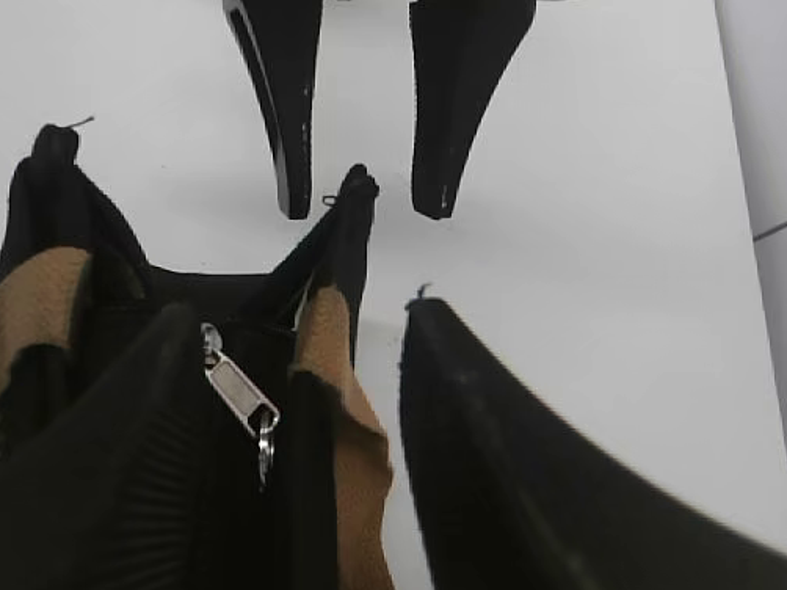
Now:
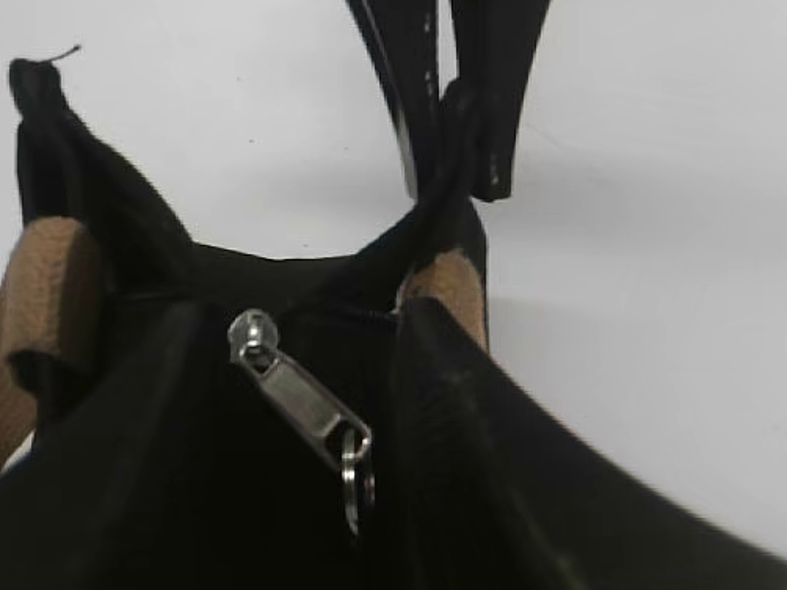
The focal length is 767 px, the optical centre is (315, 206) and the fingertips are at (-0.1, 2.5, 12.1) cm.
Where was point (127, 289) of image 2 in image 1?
[103, 302]
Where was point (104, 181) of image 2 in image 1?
[97, 221]
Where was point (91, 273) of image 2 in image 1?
[84, 290]
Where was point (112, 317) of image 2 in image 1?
[95, 322]
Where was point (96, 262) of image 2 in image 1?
[87, 282]
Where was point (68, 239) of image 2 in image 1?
[80, 264]
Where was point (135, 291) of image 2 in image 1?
[109, 304]
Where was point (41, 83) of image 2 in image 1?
[64, 145]
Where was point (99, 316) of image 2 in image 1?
[87, 320]
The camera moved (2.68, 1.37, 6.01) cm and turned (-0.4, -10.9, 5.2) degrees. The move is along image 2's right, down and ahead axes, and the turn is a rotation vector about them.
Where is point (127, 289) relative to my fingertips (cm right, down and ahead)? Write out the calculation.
In image 1: (103, 302)
Lens distortion: small
Corrected for the turn = (103, 302) rotated by (0.4, 10.9, -5.2) degrees = (263, 305)
Disparity in x = 263 − 127 = 136 px
Pixels from centre = 263 − 315 = -52 px
Depth = (focal length × move right − pixels from centre × move ahead) ÷ disparity = (767 × 2.68 − (-52) × 6.01) ÷ 136 = (2055.56 − (-312.52)) ÷ 136 = 2368.08 ÷ 136 = 17.4 cm
Right of the camera = (x − centre x) × depth ÷ focal length = (127 − 315) × 17.4 ÷ 767 = -4.3 cm
Down from the camera = (y − centre y) × depth ÷ focal length = (289 − 206) × 17.4 ÷ 767 = 1.9 cm
Offset = (right, down, depth) − fingertips = (-4.3, 1.9, 17.4) − (-0.1, 2.5, 12.1) = (-4.2, -0.6, 5.3) cm
Between the fingers? no
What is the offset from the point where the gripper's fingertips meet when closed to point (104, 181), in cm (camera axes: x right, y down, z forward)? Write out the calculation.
In image 1: (97, 221)
Lens distortion: small
Corrected for the turn = (97, 221) rotated by (0.4, 10.9, -5.2) degrees = (250, 228)
Disparity in x = 250 − 104 = 146 px
Pixels from centre = 250 − 315 = -65 px
Depth = (focal length × move right − pixels from centre × move ahead) ÷ disparity = (767 × 2.68 − (-65) × 6.01) ÷ 146 = (2055.56 − (-390.65)) ÷ 146 = 2446.21 ÷ 146 = 16.8 cm
Right of the camera = (x − centre x) × depth ÷ focal length = (104 − 315) × 16.8 ÷ 767 = -4.6 cm
Down from the camera = (y − centre y) × depth ÷ focal length = (181 − 206) × 16.8 ÷ 767 = -0.5 cm
Offset = (right, down, depth) − fingertips = (-4.6, -0.5, 16.8) − (-0.1, 2.5, 12.1) = (-4.5, -3.0, 4.7) cm
Between the fingers? no
